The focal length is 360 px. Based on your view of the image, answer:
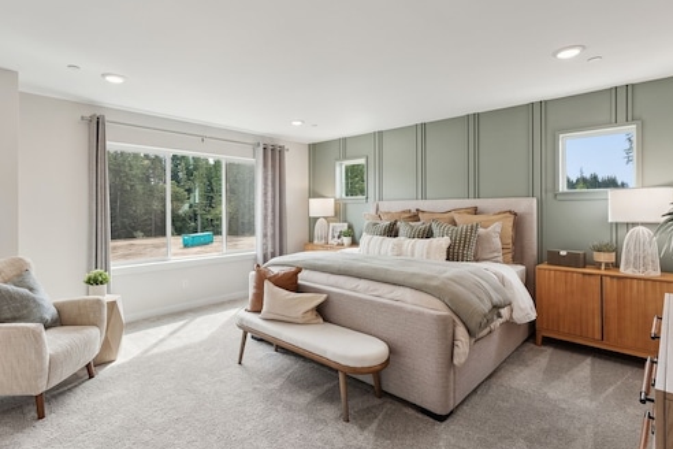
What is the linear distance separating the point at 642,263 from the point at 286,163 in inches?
172

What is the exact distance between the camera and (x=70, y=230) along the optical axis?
3.59 meters

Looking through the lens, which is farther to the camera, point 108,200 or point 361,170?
point 361,170

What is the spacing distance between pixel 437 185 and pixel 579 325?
207 centimetres

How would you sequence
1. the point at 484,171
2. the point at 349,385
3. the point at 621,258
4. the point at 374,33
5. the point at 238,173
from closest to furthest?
the point at 374,33
the point at 349,385
the point at 621,258
the point at 484,171
the point at 238,173

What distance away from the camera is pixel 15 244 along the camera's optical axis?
2.79 metres

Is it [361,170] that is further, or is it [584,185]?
[361,170]

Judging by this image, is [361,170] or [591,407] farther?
[361,170]

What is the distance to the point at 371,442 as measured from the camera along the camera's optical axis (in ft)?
6.73

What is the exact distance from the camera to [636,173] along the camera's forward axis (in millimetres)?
3383

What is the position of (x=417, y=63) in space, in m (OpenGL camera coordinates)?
(0.61, 1.23, -2.77)

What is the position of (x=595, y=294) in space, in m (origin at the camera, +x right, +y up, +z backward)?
(2.21, -0.60, -3.27)

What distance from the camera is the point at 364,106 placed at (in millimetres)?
3920

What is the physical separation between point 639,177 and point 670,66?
3.04 feet

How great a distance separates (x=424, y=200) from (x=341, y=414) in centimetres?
302

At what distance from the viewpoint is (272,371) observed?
9.48 ft

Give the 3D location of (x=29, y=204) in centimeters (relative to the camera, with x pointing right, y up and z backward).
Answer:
(-295, 19, -332)

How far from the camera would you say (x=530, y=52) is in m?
2.60

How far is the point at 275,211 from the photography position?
5.42 meters

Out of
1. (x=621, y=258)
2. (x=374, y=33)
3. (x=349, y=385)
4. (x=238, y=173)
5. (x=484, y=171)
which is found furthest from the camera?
(x=238, y=173)

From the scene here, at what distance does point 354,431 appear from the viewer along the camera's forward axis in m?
2.15

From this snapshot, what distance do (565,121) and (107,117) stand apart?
15.7ft

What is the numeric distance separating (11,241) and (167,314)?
1.91m
